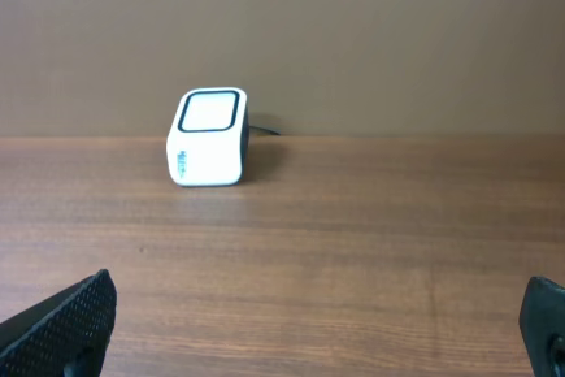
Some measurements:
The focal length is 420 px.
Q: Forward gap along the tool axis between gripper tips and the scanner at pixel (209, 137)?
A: 0.390 m.
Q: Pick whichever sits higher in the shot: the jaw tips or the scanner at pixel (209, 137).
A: The scanner at pixel (209, 137).
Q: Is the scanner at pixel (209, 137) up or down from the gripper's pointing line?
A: Down.
